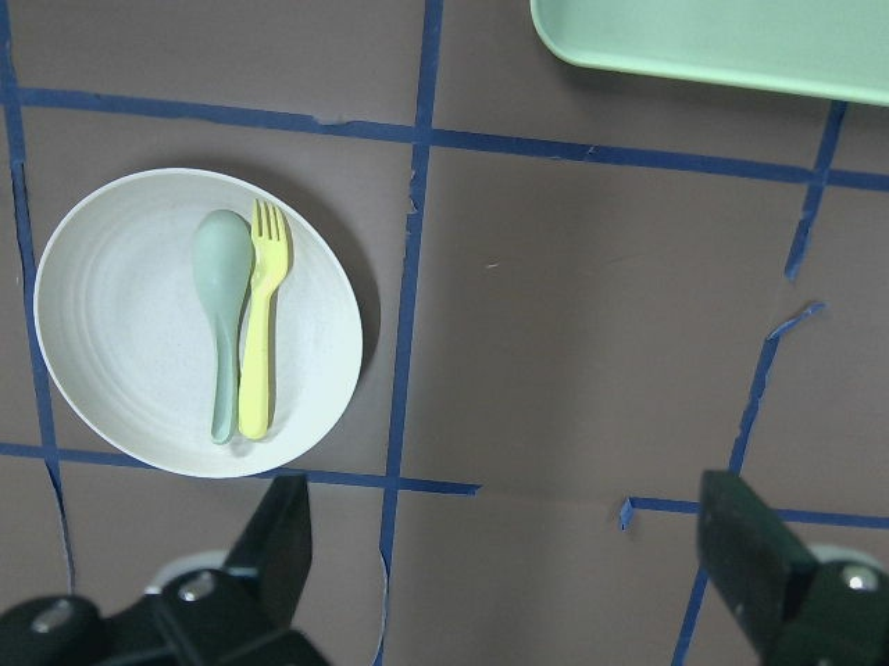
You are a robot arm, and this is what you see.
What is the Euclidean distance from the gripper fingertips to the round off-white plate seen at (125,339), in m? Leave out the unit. 0.35
